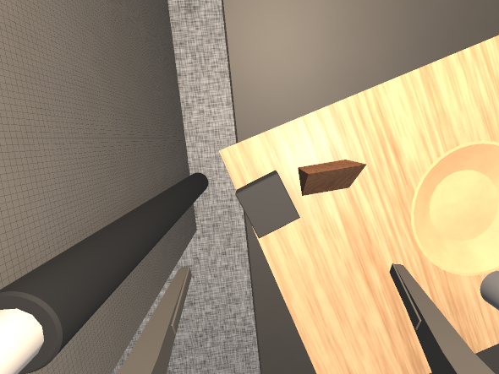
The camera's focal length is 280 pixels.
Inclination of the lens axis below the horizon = 80 deg
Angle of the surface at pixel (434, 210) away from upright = 89 deg
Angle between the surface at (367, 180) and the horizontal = 0 deg
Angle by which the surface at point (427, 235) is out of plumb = 57 deg
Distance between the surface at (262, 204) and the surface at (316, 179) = 2 inches
